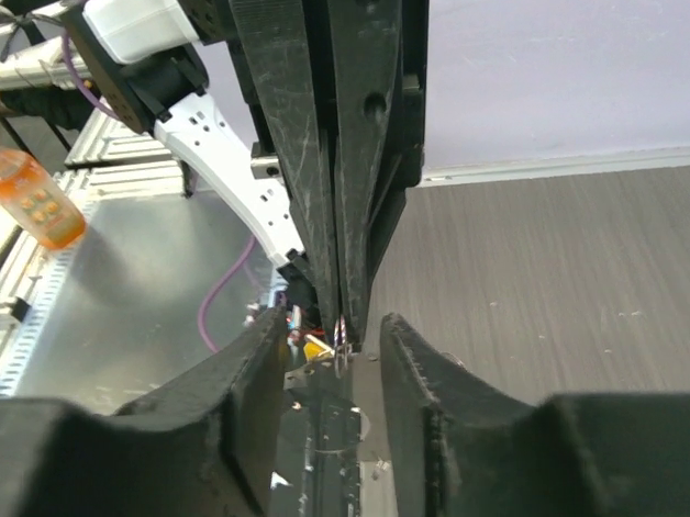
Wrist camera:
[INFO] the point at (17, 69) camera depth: 111.4 cm
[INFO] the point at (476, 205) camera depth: 71.0 cm
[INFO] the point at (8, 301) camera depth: 68.3 cm
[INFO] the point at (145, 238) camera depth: 76.1 cm
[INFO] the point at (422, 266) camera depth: 65.7 cm
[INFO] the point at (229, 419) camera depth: 7.4 cm
